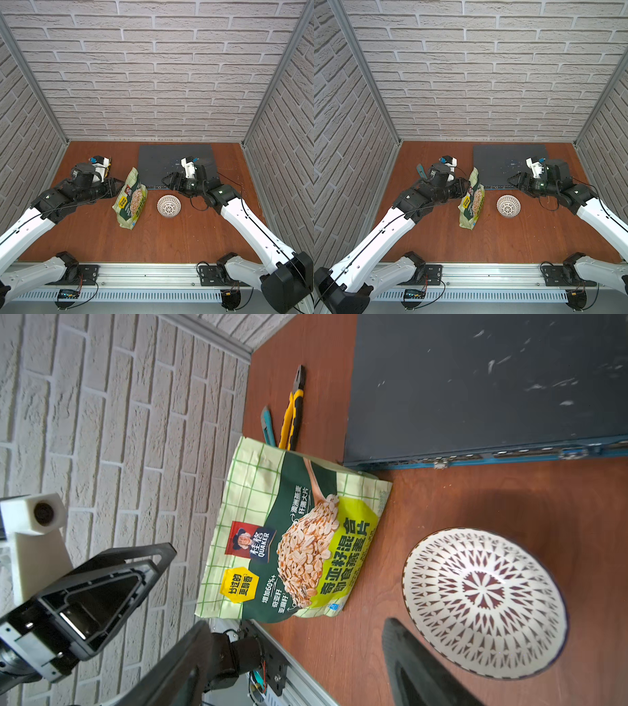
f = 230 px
Relative to the camera, the oat pouch located at 294,529 sits at a depth of 26.9 cm.
The distance from the camera to the point at 206,576 is 25.2 cm.
The oat pouch located at 294,529 and the point at 531,569 are 21.1 cm apart.
